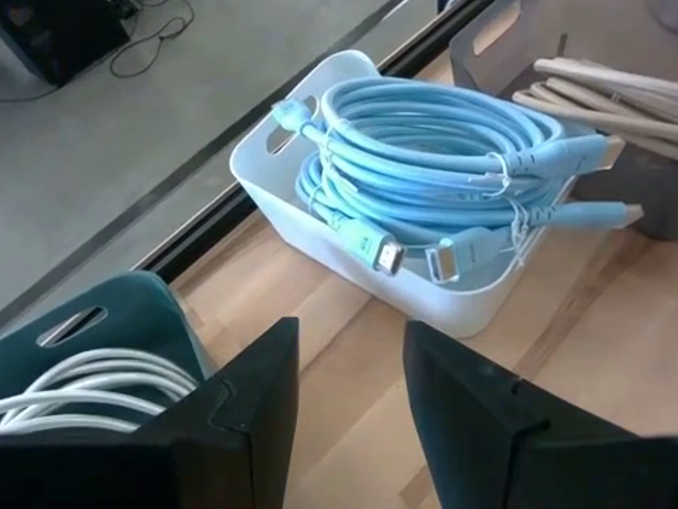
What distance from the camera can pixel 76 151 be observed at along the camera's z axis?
1.931 m

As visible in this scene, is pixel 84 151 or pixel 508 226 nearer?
pixel 508 226

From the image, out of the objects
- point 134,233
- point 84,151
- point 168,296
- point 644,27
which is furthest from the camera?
point 84,151

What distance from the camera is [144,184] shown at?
68.10 inches

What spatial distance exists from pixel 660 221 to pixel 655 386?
107mm

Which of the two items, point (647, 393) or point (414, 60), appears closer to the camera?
point (647, 393)

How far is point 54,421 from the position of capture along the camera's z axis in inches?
9.69

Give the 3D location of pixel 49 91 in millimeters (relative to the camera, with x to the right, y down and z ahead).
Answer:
(-1468, -825, 2229)

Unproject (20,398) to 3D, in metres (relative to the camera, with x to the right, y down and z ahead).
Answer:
(-0.171, 0.077, 0.234)

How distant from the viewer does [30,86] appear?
2.292 metres

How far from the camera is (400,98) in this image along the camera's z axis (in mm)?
309

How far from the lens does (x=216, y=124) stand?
182.3 centimetres

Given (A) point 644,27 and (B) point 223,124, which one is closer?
(A) point 644,27

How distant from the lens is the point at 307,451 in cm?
28.1

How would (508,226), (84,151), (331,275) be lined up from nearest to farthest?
(508,226) → (331,275) → (84,151)

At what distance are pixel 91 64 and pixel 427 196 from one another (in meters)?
2.593

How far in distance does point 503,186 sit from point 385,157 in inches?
2.20

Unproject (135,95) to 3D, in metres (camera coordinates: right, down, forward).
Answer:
(-0.931, -0.726, 2.048)

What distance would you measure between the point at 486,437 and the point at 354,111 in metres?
0.257

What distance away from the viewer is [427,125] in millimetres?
311

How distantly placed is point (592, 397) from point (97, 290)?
30.1 cm

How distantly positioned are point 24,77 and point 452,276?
9.554ft

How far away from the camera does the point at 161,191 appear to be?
66.50 inches
